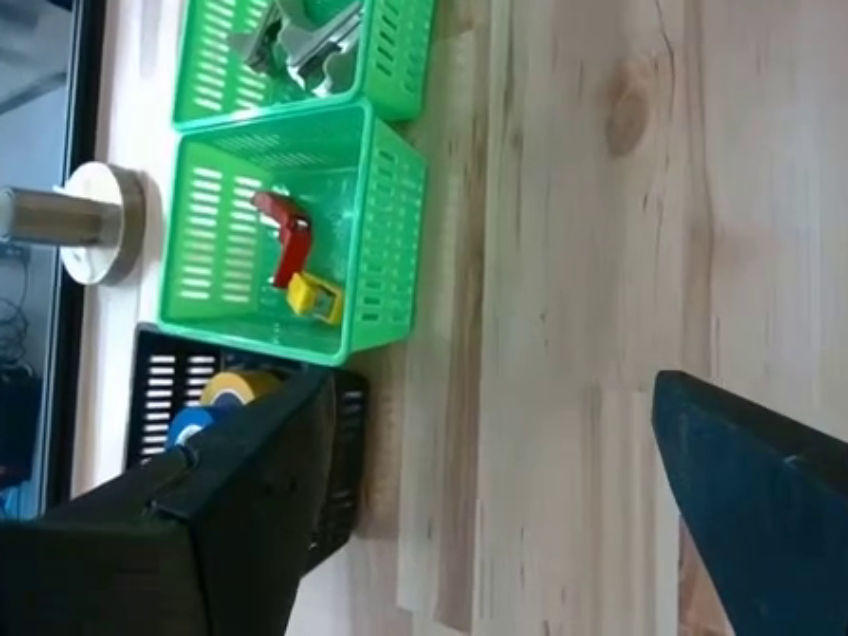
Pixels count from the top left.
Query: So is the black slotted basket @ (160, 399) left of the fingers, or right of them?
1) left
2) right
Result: 1
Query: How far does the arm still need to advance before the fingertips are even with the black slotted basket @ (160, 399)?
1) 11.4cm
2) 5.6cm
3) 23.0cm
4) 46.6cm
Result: 3
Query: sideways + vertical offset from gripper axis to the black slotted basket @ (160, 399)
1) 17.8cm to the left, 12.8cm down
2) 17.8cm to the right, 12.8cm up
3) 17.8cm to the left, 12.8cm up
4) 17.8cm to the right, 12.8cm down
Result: 1
